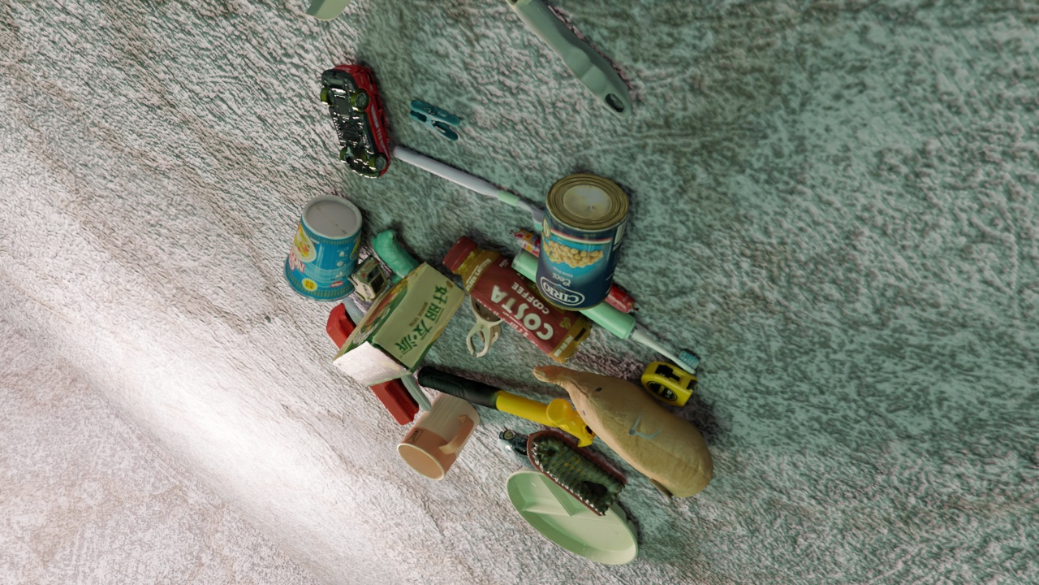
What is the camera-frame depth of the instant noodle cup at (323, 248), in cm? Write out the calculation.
Opposite edges: (323, 195), (323, 301)
Real span across the line of sight ≈ 13.1 cm
Span in pixels = 301 - 195 = 106 px
Focal length ≈ 740 px
Depth = focal length · real span / span in pixels = 740 · 13.1 / 106 = 91.5 cm
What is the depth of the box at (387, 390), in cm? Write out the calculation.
Opposite edges: (335, 306), (408, 423)
Real span across the line of sight ≈ 20.1 cm
Span in pixels = √((408 - 335)² + (423 - 306)²) = 138 px
Depth = focal length · real span / span in pixels = 740 · 20.1 / 138 = 107.8 cm
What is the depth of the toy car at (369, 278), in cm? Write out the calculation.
Opposite edges: (355, 292), (381, 266)
Real span across the line of sight ≈ 4.7 cm
Span in pixels = √((381 - 355)² + (292 - 266)²) = 37 px
Depth = focal length · real span / span in pixels = 740 · 4.7 / 37 = 94.0 cm
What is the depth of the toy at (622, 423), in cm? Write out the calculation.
Opposite edges: (550, 366), (700, 492)
Real span across the line of sight ≈ 21.8 cm
Span in pixels = √((700 - 550)² + (492 - 366)²) = 196 px
Depth = focal length · real span / span in pixels = 740 · 21.8 / 196 = 82.3 cm
